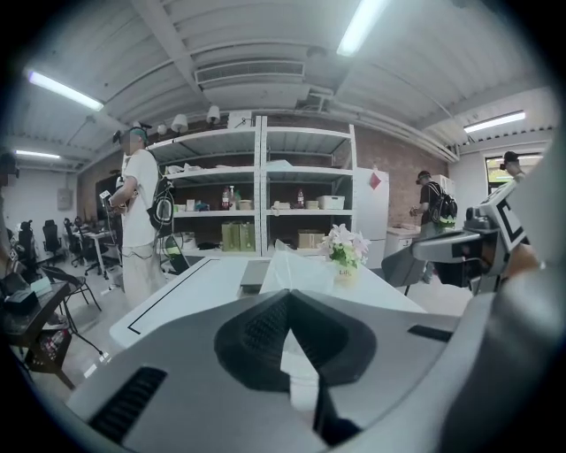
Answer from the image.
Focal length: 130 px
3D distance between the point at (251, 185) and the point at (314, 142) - 1.0 m.
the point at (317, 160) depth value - 1.9 m.
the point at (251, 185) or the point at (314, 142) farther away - The point at (251, 185).
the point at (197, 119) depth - 1.6 m.
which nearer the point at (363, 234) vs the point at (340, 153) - The point at (363, 234).
